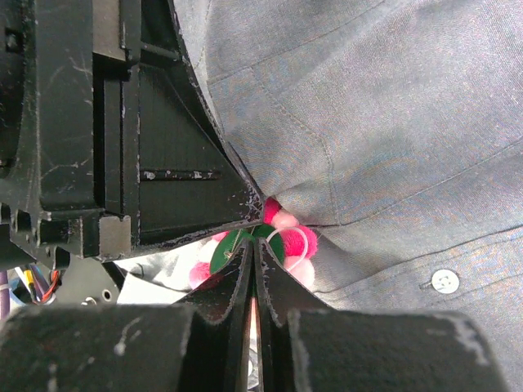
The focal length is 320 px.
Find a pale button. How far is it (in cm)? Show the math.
Location: (445, 281)
Opposite edges: (445, 269), (445, 293)
Size in pixels = 293 - 269 = 24 px
Actual size ~ 1.2 cm
Depth = focal length * actual size / size in pixels = 320 * 1.2 / 24 = 16.0 cm
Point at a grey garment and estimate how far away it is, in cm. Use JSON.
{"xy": [371, 113], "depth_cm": 15.1}
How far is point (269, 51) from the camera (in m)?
0.162
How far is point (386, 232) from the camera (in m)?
0.158
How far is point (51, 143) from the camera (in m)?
0.066
